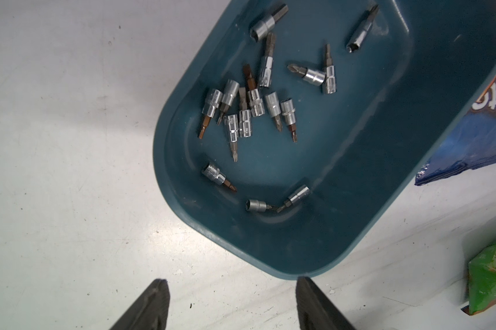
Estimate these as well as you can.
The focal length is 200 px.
how about the silver socket @ x=214, y=97, up or down from the gripper axis in the gripper cam? Answer: Needs to go up.
How far does the camera sit from the silver socket @ x=214, y=97, in centimeters? No need to be exact. Answer: I'd say 15 cm.
